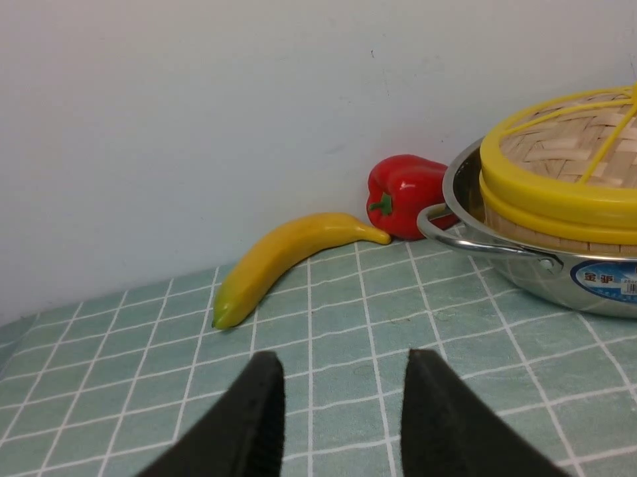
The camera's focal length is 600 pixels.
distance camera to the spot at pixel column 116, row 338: 535 millimeters
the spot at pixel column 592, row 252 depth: 348 millimeters
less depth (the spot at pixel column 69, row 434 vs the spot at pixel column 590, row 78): the spot at pixel column 69, row 434
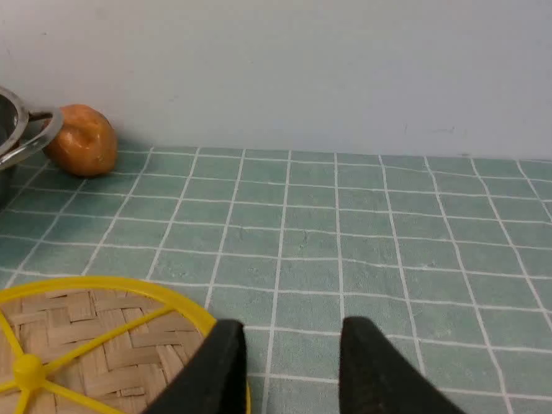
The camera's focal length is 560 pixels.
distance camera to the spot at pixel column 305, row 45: 541 millimeters
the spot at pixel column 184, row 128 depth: 597 millimeters
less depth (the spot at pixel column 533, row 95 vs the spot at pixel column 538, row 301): the spot at pixel column 538, row 301
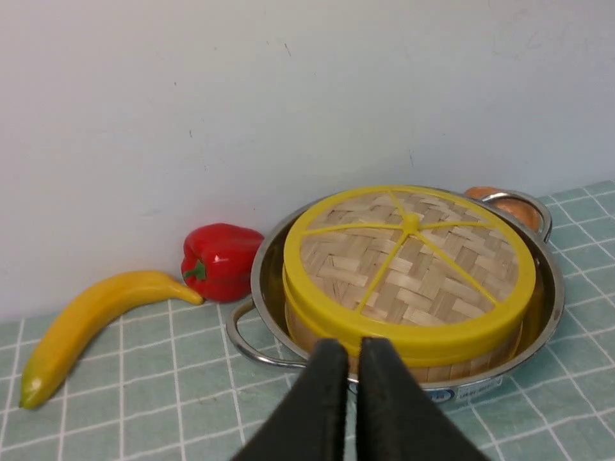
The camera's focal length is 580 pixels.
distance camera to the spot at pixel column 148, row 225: 590 millimeters
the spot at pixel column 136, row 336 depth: 567 millimeters
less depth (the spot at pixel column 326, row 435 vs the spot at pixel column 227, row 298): the spot at pixel column 326, row 435
